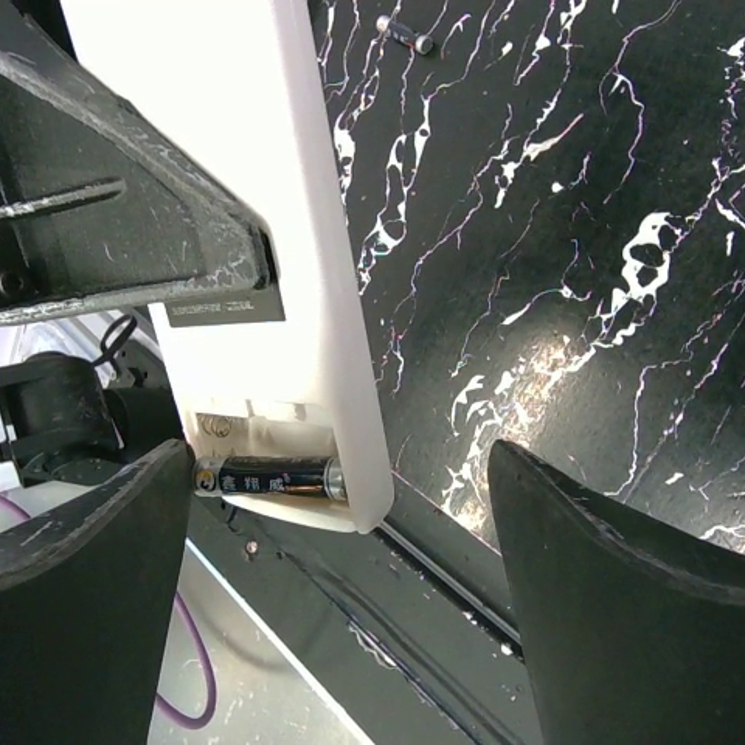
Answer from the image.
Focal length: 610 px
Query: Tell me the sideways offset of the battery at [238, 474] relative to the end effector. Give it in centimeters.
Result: Left 2.5cm.
